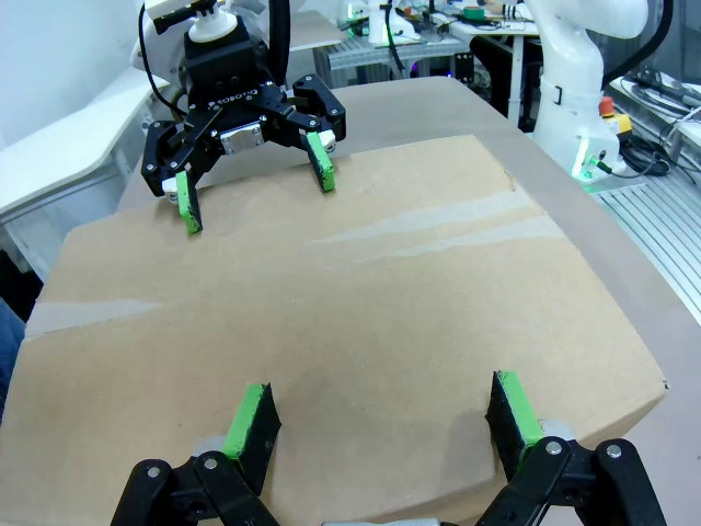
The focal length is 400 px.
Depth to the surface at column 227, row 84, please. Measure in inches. 10.6 in
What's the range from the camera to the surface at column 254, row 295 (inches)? 7.9 in
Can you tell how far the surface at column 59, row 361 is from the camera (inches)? 7.1 in
